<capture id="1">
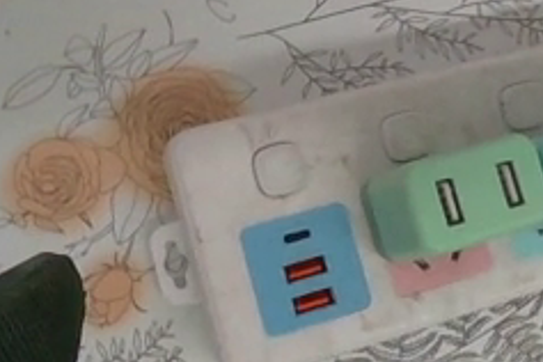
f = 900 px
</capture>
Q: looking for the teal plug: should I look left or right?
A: Right
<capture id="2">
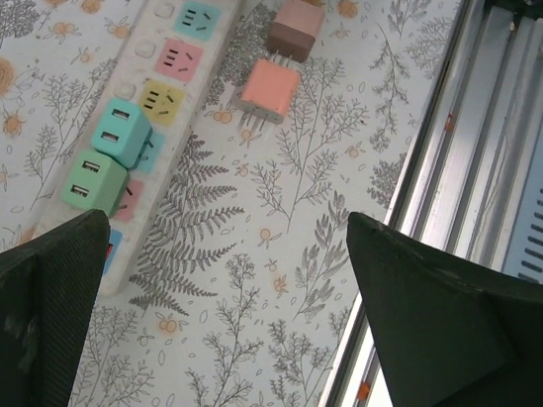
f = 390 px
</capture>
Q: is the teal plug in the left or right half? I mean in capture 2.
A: Left
